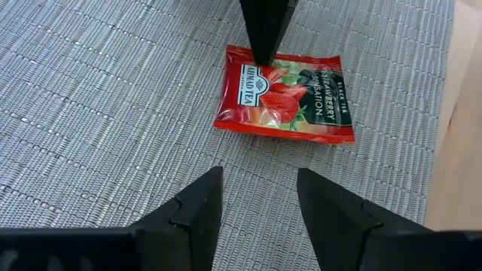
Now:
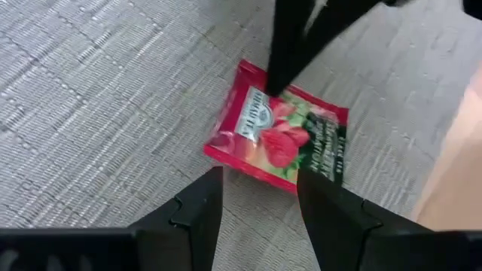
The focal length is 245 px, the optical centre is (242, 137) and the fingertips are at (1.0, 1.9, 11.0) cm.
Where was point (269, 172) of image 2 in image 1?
[278, 129]
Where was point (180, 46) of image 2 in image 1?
[174, 52]
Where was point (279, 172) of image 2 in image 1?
[288, 126]
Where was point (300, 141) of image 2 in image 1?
[299, 96]
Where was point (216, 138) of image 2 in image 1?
[223, 114]
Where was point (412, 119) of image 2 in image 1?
[407, 48]
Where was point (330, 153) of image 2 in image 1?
[331, 98]
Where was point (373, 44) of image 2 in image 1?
out of view
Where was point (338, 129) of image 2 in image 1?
[334, 76]
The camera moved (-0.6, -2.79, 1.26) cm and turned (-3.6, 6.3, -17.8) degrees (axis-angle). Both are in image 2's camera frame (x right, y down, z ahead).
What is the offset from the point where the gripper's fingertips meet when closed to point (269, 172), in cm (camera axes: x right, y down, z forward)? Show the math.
Match in image 1: (278, 129)
Lens distortion: small
With the camera's turn undone = (278, 129) rotated by (3.6, -6.3, 17.8) degrees = (254, 121)
Shift in y = 121 - 172 = -51 px
Pixels from centre = 121 - 137 = -16 px
Depth = (focal length · move down - pixels from centre · move ahead) / shift = (245 · (-2.79) - (-16) · 1.26) / (-51) = (-683.55 - (-20.16)) / (-51) = -663.39 / (-51) = 13.0 cm
Right of the camera = (x - centre x) · depth / focal length = (269 - 242) · 13.0 / 245 = 1.4 cm
Down from the camera = (y - centre y) · depth / focal length = (172 - 137) · 13.0 / 245 = 1.9 cm
From the fingertips = (right, down, depth) - fingertips = (1.4, 1.9, 13.0) - (1.0, 1.9, 11.0) = (0.4, 0.0, 2.0) cm
Between the fingers? no
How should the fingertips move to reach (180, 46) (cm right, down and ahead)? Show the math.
Match in image 1: (174, 52)
Lens distortion: small
With the camera's turn undone = (174, 52) rotated by (3.6, -6.3, 17.8) degrees = (176, 9)
Shift in y = 9 - 46 = -37 px
Pixels from centre = 9 - 137 = -128 px
Depth = (focal length · move down - pixels from centre · move ahead) / shift = (245 · (-2.79) - (-128) · 1.26) / (-37) = (-683.55 - (-161.28)) / (-37) = -522.27 / (-37) = 14.1 cm
Right of the camera = (x - centre x) · depth / focal length = (180 - 242) · 14.1 / 245 = -3.6 cm
Down from the camera = (y - centre y) · depth / focal length = (46 - 137) · 14.1 / 245 = -5.2 cm
From the fingertips = (right, down, depth) - fingertips = (-3.6, -5.2, 14.1) - (1.0, 1.9, 11.0) = (-4.6, -7.1, 3.1) cm
Between the fingers? no
